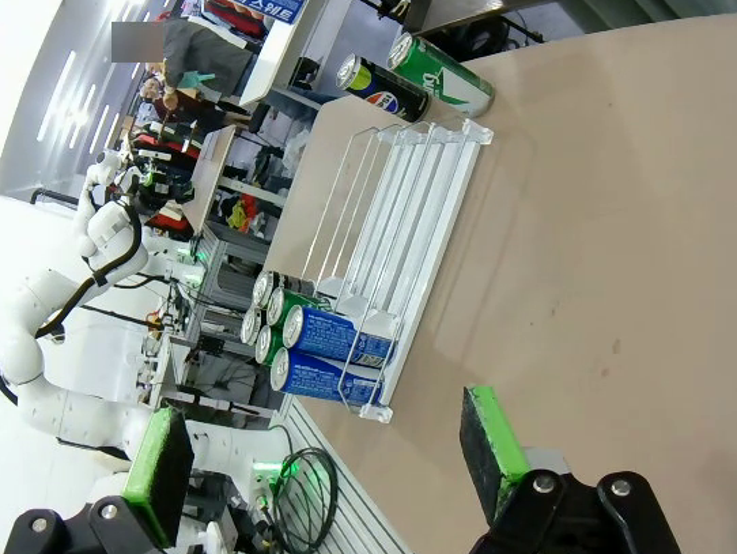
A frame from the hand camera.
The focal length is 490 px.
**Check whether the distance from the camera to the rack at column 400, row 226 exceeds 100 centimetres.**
No

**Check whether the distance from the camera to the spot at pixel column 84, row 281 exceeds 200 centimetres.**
No

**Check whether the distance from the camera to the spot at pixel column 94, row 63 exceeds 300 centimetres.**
Yes

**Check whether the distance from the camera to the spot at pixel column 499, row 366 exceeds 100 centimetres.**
No

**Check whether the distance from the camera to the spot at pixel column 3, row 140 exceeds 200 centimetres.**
Yes

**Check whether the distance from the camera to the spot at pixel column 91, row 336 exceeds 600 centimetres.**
No

